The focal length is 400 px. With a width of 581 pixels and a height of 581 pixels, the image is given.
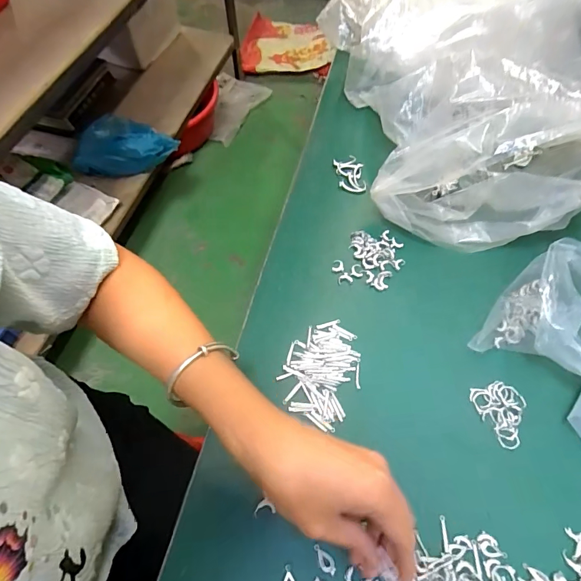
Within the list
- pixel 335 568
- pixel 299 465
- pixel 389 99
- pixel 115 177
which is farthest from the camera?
pixel 115 177

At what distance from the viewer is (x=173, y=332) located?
11.73 inches

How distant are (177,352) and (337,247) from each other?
205 millimetres

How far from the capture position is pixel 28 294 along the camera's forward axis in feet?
0.81

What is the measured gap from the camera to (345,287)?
400 mm

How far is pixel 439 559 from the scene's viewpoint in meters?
0.29

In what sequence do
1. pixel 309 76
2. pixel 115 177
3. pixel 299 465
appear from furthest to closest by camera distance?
pixel 309 76 > pixel 115 177 > pixel 299 465

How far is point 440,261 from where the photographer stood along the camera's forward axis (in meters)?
0.42

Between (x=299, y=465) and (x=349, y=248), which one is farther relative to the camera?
(x=349, y=248)

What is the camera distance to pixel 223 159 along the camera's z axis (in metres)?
1.47

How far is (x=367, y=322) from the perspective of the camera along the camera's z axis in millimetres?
379

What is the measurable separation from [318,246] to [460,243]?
153 millimetres

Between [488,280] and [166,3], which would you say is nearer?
[488,280]

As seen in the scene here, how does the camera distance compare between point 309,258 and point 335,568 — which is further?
point 309,258

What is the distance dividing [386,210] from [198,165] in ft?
3.94

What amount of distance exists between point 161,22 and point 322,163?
1142 mm

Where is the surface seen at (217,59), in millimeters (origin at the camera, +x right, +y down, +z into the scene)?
(-265, -835, 1427)

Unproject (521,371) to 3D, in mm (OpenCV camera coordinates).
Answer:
(209, 73, 357)

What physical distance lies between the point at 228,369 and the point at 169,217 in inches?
46.38

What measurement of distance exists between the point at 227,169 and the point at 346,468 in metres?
1.36

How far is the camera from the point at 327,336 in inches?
14.53

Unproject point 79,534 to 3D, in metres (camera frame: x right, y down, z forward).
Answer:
(-0.129, 0.150, 0.243)

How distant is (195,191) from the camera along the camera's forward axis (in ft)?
4.61
